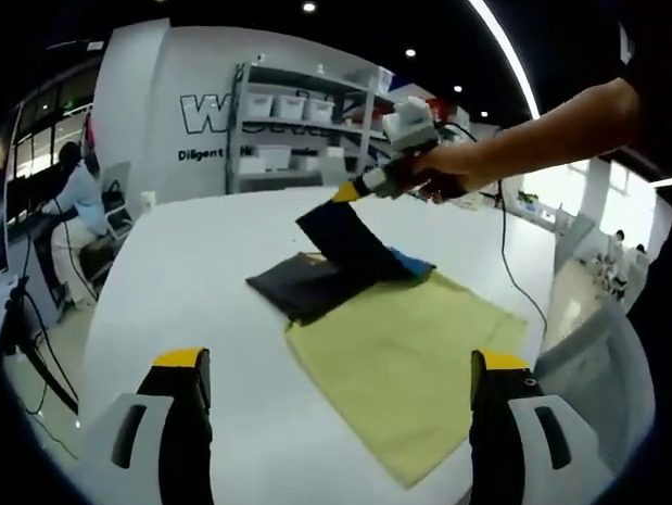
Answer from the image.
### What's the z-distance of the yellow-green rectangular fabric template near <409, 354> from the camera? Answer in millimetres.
269 mm

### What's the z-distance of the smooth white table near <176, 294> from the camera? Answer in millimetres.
317 mm

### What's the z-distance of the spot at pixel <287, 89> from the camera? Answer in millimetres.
2303 mm

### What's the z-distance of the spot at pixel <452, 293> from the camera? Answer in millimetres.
408 mm

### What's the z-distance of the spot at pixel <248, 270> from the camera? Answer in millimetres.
416 mm

